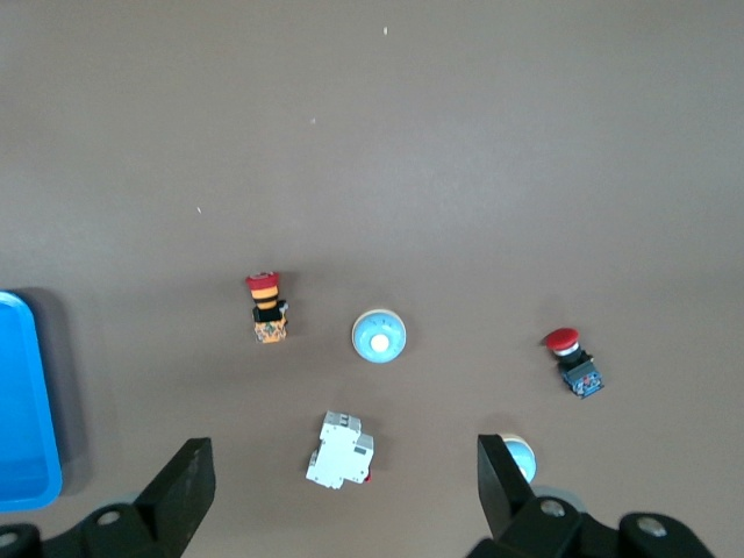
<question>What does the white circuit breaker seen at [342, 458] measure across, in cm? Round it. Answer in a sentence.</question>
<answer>Side to side, the width of the white circuit breaker seen at [342, 458] is about 6 centimetres.</answer>
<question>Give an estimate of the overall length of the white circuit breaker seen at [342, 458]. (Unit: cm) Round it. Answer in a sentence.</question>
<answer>From one end to the other, the white circuit breaker seen at [342, 458] is roughly 8 centimetres.</answer>
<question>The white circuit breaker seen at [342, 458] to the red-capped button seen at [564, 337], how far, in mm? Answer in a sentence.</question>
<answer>The segment joining the white circuit breaker seen at [342, 458] and the red-capped button seen at [564, 337] has a length of 295 millimetres.</answer>
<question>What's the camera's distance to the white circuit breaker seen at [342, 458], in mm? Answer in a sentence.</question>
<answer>The white circuit breaker seen at [342, 458] sits 527 millimetres from the camera.</answer>
